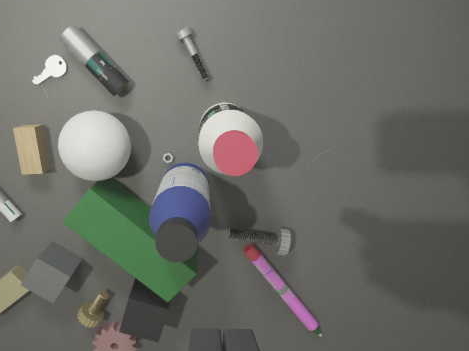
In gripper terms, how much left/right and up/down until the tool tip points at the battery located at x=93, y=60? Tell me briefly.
9.9 cm left and 7.8 cm up should do it.
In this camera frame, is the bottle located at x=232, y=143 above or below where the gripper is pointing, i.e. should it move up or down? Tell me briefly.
Up, in its own frame.
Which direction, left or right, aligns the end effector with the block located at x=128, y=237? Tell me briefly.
Left.
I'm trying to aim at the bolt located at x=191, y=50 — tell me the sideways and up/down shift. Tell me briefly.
Jog 0.8 cm left and 8.7 cm up.
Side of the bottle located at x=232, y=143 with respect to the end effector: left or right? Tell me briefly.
Right, as far as I can tell.
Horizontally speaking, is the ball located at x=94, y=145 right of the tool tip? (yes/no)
No
